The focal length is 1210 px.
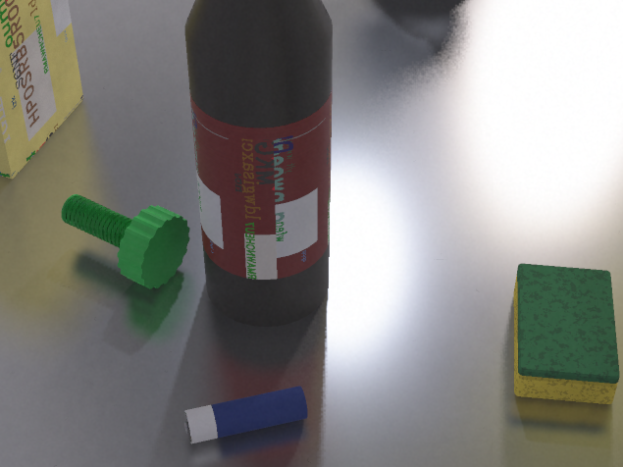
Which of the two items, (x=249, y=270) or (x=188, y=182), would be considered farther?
(x=188, y=182)

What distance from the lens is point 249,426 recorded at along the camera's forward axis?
654 mm

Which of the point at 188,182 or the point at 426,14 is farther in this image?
the point at 426,14

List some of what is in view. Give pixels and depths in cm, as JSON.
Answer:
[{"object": "bolt", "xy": [136, 238], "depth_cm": 71.5}, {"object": "sponge", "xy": [564, 335], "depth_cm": 68.2}, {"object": "battery", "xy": [245, 414], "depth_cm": 65.2}]

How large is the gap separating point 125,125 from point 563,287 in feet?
1.11

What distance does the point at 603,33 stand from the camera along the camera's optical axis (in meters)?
0.95

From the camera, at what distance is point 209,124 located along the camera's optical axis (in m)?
0.63

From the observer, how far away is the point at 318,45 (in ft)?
1.98

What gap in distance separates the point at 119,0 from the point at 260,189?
39.6 cm

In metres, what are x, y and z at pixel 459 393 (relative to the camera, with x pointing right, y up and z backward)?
(0.084, -0.091, -0.683)

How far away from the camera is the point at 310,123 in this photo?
0.63 metres

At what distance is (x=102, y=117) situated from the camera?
34.23 inches

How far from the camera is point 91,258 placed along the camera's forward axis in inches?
30.05

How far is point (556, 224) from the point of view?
30.98 inches

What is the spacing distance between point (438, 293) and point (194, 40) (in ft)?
0.77

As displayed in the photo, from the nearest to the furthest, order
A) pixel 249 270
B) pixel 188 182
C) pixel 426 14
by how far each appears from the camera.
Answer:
pixel 249 270 → pixel 188 182 → pixel 426 14

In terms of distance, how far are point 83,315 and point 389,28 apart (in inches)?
14.47

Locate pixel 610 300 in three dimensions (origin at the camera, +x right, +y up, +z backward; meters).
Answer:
(0.175, -0.039, -0.702)
